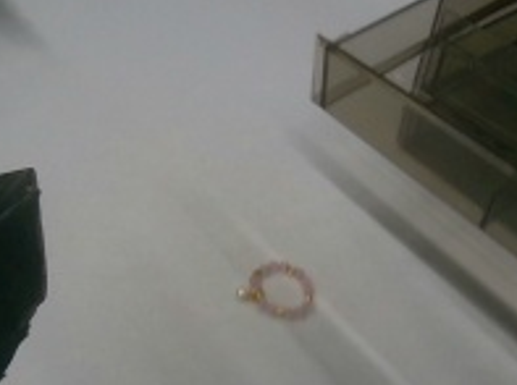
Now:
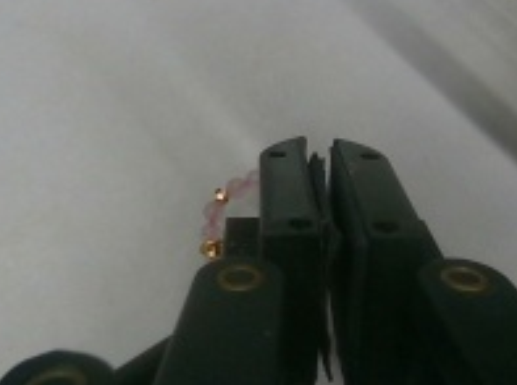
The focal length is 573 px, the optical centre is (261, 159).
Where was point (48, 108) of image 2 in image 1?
[146, 216]
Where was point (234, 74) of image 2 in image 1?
[248, 200]
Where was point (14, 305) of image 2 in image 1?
[129, 311]
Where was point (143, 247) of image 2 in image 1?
[197, 285]
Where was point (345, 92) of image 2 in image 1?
[309, 210]
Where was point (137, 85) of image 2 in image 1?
[195, 205]
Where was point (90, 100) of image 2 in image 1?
[169, 212]
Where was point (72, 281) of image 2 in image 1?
[160, 300]
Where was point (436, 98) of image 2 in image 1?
[361, 212]
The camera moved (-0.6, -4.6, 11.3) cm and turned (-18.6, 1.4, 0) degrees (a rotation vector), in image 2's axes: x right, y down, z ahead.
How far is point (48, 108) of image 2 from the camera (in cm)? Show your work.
Match in image 1: (146, 216)
Lens distortion: small
Without the rotation = (146, 216) rotated by (18.6, -1.4, 0) degrees = (129, 27)
Shift in x = 129 − 48 = 81 px
Pixels from centre = 129 − 261 = -132 px
Depth = (focal length × move right − pixels from centre × move ahead) ÷ shift = (573 × (-0.6) − (-132) × 11.3) ÷ 81 = (-343.8 − (-1491.6)) ÷ 81 = 1147.8 ÷ 81 = 14.2 cm
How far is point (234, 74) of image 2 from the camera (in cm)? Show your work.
Match in image 1: (248, 200)
Lens distortion: small
Without the rotation = (248, 200) rotated by (18.6, -1.4, 0) degrees = (233, 11)
Shift in y = 11 − 74 = -63 px
Pixels from centre = 11 − 159 = -148 px
Depth = (focal length × move down − pixels from centre × move ahead) ÷ shift = (573 × (-4.6) − (-148) × 11.3) ÷ (-63) = (-2635.8 − (-1672.4)) ÷ (-63) = -963.4 ÷ (-63) = 15.3 cm
